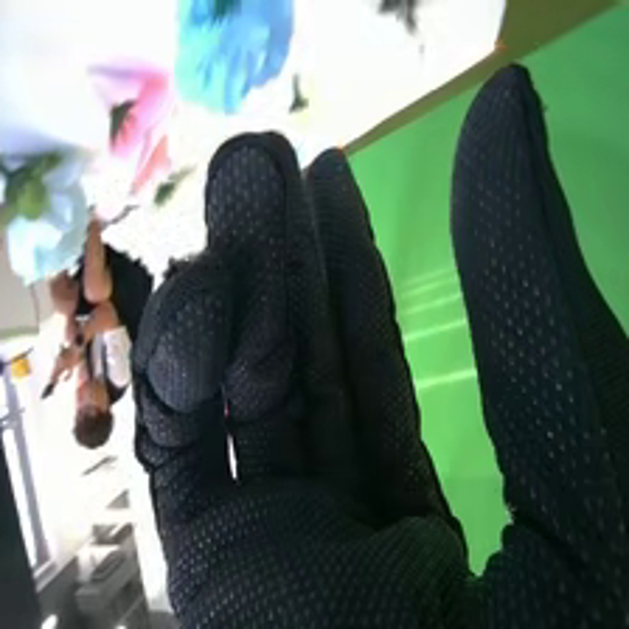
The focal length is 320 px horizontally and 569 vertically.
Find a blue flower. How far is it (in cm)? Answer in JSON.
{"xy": [234, 54], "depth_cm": 11.0}
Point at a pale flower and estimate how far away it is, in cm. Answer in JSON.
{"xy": [49, 231], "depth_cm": 16.6}
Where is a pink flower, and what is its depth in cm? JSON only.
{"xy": [130, 119], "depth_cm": 14.4}
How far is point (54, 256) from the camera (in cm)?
17.4
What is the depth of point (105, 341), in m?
2.150
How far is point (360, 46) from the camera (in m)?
0.196
